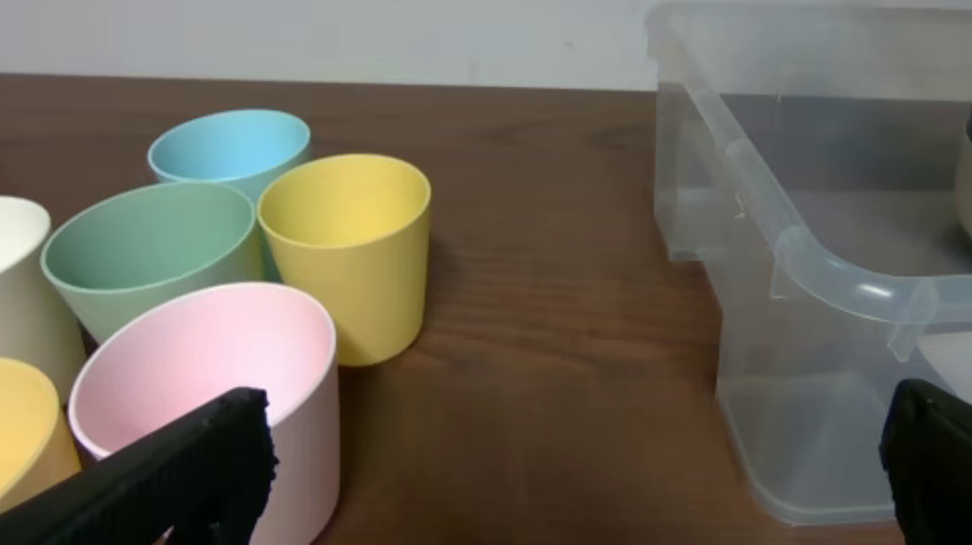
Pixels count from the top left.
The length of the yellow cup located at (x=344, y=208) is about 10.2 cm.
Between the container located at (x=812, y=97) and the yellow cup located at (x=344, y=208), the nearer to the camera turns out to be the yellow cup.
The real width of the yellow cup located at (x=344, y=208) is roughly 6.4 cm.
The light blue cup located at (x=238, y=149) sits 35.9 cm from the camera.
